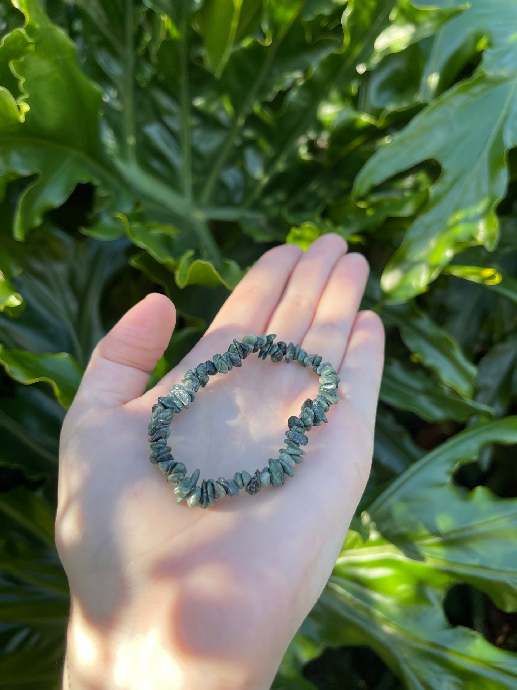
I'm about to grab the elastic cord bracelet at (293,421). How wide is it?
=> I'd estimate 6.2 cm.
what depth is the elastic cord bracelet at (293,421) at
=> It's roughly 20.5 cm from the lens.
